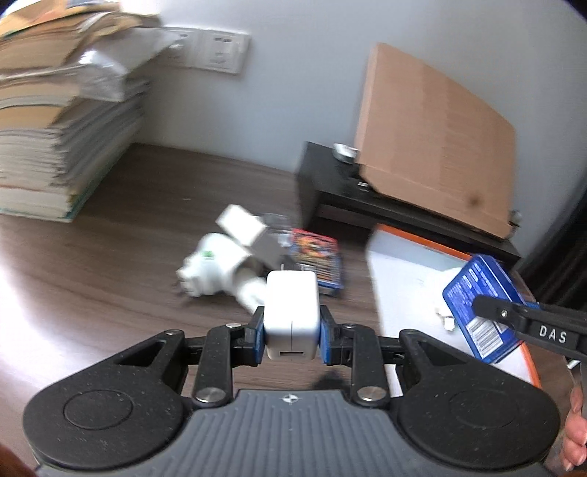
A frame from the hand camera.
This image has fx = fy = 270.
Input: Estimate the distance from the camera to point (x=190, y=352).
Output: 0.093m.
Input: How far does the camera sit from point (x=172, y=288)?
Output: 0.256m.
Input: Which is closer to where the photo was taken from, point (x=241, y=229) or point (x=179, y=341)?
Output: Point (x=179, y=341).
